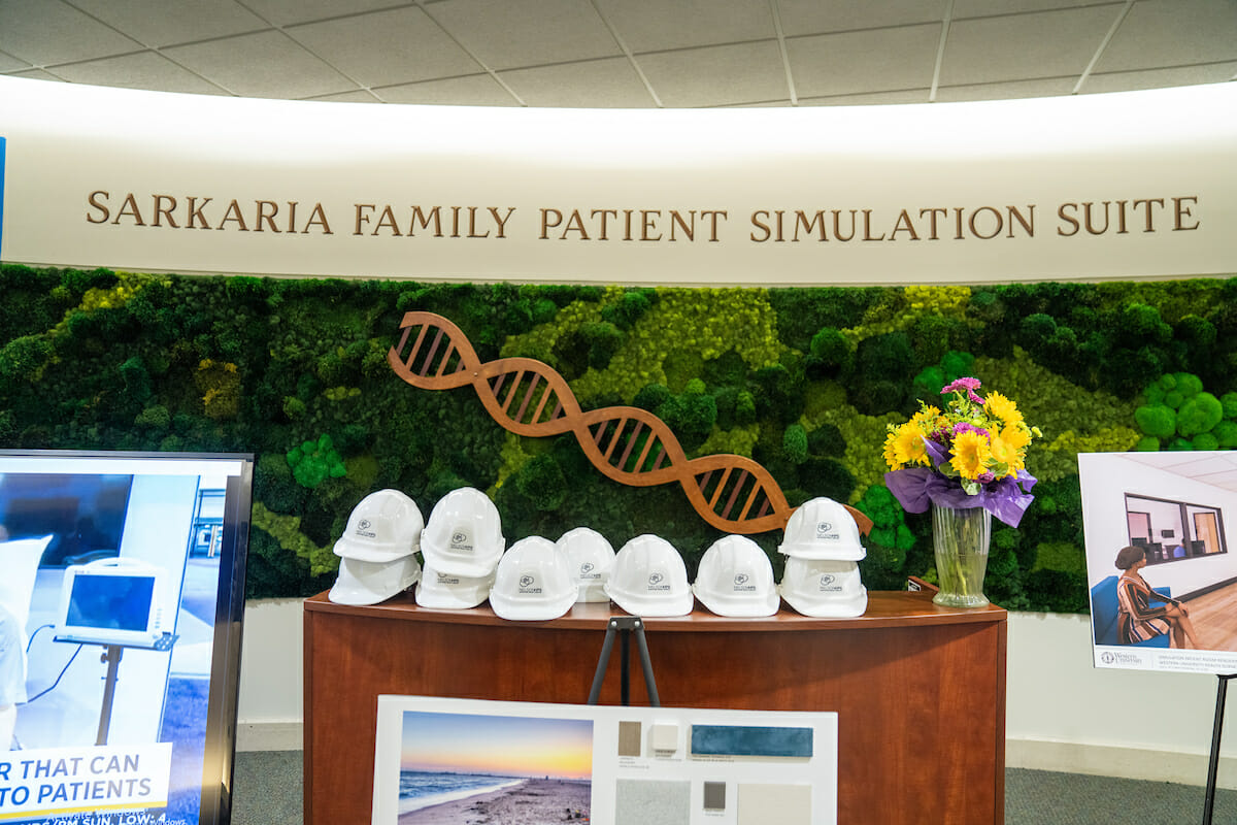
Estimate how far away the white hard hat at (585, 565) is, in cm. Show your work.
Edge pixels: (578, 527), (605, 602)
Actual size ≈ 24.2 cm
Size in the image = √((605 − 578)² + (602 − 527)²) = 80 px
Focal length ≈ 720 px
Distance from the camera = focal length × actual size / size in the image = 720 × 24.2 / 80 = 217.8 cm
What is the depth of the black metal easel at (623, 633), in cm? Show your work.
Edge pixels: (623, 616), (624, 706)
Actual size ≈ 18.9 cm
Size in the image = √((624 − 623)² + (706 − 616)²) = 90 px
Distance from the camera = focal length × actual size / size in the image = 720 × 18.9 / 90 = 151.2 cm
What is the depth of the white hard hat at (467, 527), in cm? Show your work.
Edge pixels: (466, 487), (466, 577)
Actual size ≈ 25.9 cm
Size in the image = 577 − 487 = 90 px
Distance from the camera = focal length × actual size / size in the image = 720 × 25.9 / 90 = 207.2 cm
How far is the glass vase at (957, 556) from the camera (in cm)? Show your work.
Edge pixels: (961, 508), (959, 607)
Actual size ≈ 30.0 cm
Size in the image = √((961 − 959)² + (607 − 508)²) = 99 px
Distance from the camera = focal length × actual size / size in the image = 720 × 30.0 / 99 = 218.2 cm
